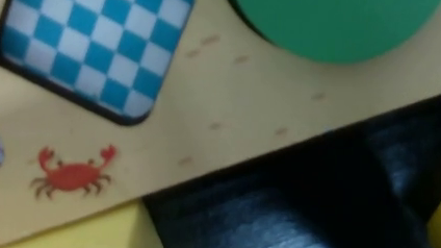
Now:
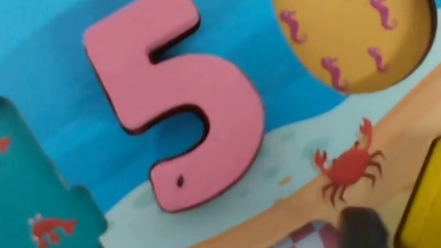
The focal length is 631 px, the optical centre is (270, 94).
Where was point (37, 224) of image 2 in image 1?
out of view
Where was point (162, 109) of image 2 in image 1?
out of view
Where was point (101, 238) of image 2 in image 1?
out of view
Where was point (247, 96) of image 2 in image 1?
out of view
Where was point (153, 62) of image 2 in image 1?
out of view
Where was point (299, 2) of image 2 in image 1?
out of view
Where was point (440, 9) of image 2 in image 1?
out of view
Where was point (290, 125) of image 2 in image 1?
out of view
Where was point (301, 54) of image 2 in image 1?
out of view
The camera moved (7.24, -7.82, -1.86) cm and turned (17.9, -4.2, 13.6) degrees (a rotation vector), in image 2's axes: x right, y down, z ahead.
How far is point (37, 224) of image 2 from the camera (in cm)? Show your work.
Match in image 1: out of view, so can't triangulate
Estimated depth ~ 12.1 cm
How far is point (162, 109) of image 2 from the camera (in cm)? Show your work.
Match in image 1: out of view, so can't triangulate
Estimated depth ~ 11.4 cm
